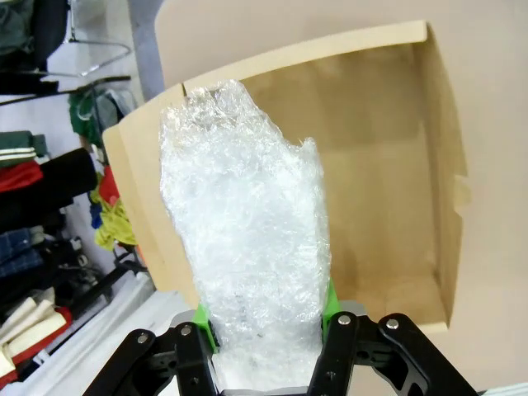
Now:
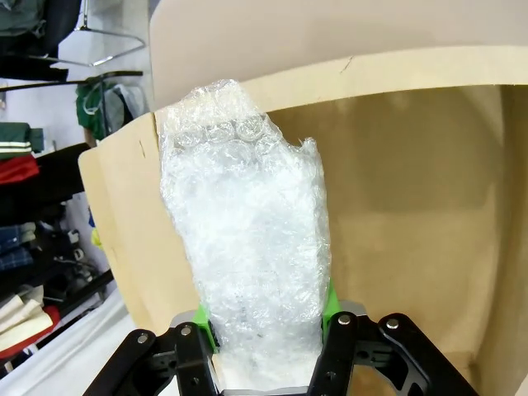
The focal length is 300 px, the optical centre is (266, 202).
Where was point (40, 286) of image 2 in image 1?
[51, 288]
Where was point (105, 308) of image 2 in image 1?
[114, 307]
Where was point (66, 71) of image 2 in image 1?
[56, 83]
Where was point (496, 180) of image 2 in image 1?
[415, 102]
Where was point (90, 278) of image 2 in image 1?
[95, 282]
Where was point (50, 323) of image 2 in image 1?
[64, 322]
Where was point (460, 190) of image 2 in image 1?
[388, 113]
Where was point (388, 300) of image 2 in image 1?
[352, 207]
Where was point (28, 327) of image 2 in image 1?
[42, 328]
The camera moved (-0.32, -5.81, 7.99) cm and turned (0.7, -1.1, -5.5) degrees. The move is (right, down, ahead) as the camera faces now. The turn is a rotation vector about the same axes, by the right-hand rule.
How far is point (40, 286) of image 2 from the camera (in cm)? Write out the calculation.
In image 1: (51, 288)
Lens distortion: too large to triangulate
Depth by eye ≈ 101.0 cm
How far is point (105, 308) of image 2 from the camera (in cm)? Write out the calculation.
In image 1: (114, 307)
Lens distortion: too large to triangulate
Depth by eye ≈ 148.8 cm
